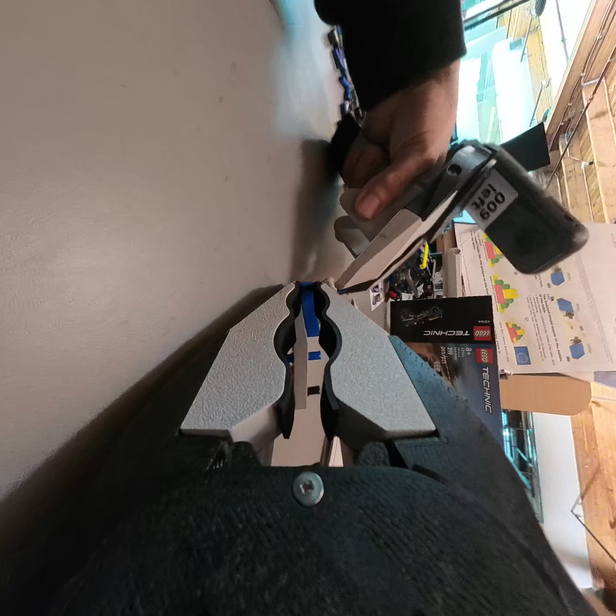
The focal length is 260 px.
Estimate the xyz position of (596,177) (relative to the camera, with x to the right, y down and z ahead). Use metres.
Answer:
(5.032, -2.271, 4.511)

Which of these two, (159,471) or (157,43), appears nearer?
(159,471)

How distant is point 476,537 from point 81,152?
12.5cm

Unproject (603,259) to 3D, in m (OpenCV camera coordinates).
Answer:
(0.562, -0.093, 0.493)

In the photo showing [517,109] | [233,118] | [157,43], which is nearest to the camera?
[157,43]

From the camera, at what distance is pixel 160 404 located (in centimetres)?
6.9

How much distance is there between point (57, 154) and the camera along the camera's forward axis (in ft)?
0.218

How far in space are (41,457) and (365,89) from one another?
26.3 centimetres

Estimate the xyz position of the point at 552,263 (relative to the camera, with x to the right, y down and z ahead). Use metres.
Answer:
(0.180, -0.033, 0.190)

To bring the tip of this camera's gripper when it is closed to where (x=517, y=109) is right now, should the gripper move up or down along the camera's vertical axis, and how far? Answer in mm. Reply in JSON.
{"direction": "up", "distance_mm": 3554}

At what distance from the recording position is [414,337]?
1.298 feet

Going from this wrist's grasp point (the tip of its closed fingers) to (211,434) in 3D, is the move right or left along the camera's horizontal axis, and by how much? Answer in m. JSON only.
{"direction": "left", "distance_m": 0.023}

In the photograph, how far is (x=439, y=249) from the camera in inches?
24.00

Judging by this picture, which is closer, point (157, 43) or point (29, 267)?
point (29, 267)

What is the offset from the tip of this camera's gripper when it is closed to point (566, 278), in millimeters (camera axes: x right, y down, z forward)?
(479, -41, 326)

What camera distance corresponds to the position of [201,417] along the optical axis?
0.217 ft

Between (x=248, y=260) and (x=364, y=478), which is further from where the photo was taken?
(x=248, y=260)

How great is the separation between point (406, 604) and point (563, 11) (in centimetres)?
731.4

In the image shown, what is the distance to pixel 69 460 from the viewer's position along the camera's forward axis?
0.216 ft

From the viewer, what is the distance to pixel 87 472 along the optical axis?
69mm

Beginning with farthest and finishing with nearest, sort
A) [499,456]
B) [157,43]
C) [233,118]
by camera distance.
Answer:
[233,118]
[157,43]
[499,456]

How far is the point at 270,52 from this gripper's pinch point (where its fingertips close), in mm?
140

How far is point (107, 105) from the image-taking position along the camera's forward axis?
7.7 centimetres

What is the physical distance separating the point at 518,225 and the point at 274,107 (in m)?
0.195

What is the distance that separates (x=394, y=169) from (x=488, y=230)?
11.1 cm

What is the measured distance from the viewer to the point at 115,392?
0.247ft

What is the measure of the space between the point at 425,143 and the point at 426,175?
2.1cm
